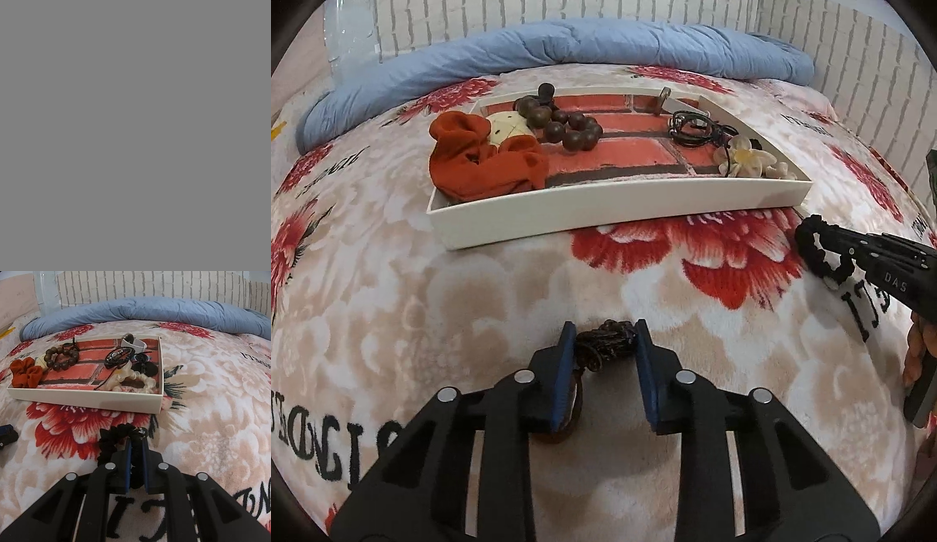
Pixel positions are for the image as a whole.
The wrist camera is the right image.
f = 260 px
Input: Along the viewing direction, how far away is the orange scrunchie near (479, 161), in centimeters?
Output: Along the camera's viewing axis, the orange scrunchie near (479, 161) is 14.5cm out.
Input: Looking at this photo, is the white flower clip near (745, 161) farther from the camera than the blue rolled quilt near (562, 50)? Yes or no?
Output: No.
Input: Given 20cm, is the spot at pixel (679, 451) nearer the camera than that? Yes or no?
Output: Yes.
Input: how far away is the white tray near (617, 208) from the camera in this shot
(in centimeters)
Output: Relative to the camera, the white tray near (617, 208) sits at a depth of 15.9cm.
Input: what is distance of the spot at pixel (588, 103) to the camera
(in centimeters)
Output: Measured from the camera, the spot at pixel (588, 103) is 30.1cm away.
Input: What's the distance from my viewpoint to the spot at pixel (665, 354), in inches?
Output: Along the camera's viewing axis, the spot at pixel (665, 354) is 3.6in out.
